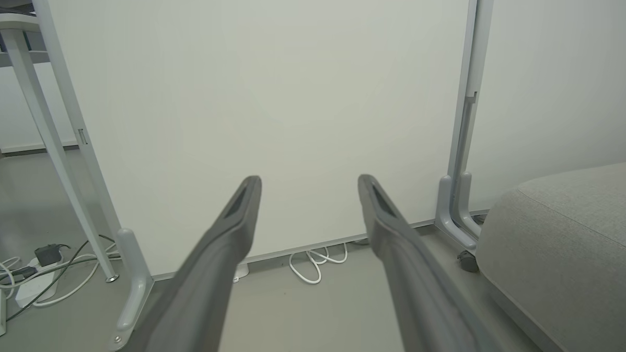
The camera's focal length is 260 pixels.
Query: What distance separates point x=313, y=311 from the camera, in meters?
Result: 0.694 m.
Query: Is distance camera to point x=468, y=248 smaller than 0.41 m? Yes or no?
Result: No.
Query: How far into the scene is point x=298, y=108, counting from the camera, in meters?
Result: 0.645 m.
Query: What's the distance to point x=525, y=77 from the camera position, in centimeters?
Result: 74.5 cm.
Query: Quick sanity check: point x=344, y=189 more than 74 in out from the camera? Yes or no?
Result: No.
